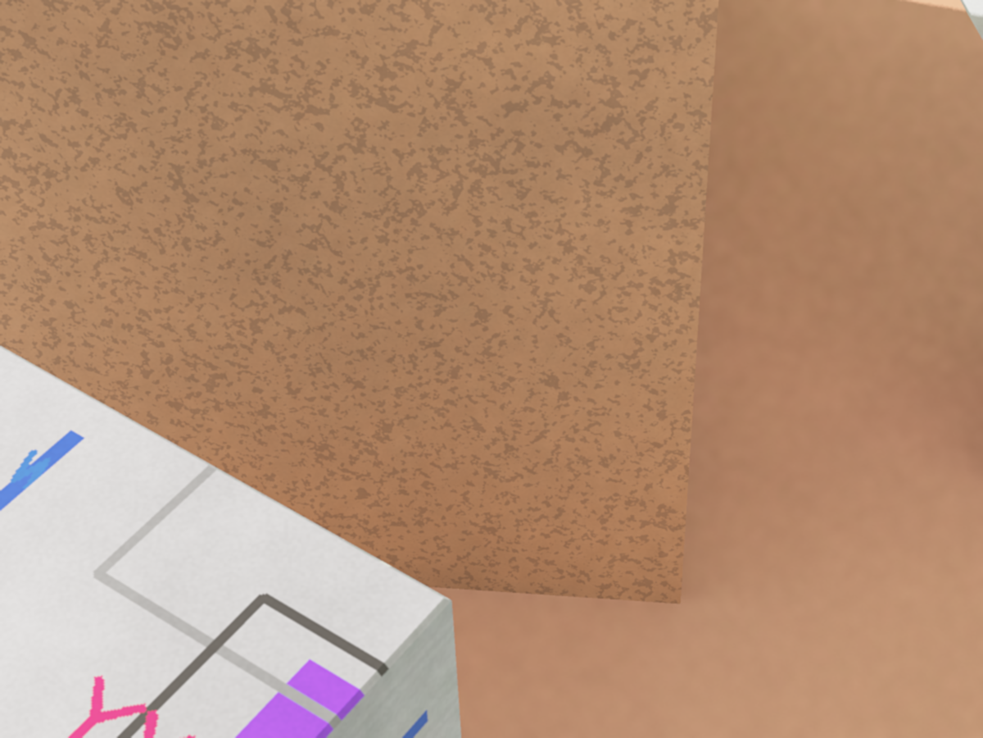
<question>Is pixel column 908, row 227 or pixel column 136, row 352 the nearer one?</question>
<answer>pixel column 136, row 352</answer>
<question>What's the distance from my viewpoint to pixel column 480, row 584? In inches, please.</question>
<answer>roughly 20.9 inches</answer>
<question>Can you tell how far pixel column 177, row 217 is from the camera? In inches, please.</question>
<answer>roughly 17.6 inches</answer>
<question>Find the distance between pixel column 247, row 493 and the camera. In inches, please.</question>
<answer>roughly 11.4 inches</answer>
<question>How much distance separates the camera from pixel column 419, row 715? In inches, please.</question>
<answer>roughly 11.1 inches</answer>
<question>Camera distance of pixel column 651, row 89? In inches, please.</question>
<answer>roughly 16.1 inches</answer>
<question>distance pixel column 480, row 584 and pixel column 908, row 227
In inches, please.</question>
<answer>roughly 7.8 inches</answer>
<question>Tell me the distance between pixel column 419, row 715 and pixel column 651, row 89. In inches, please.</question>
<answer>roughly 6.7 inches</answer>
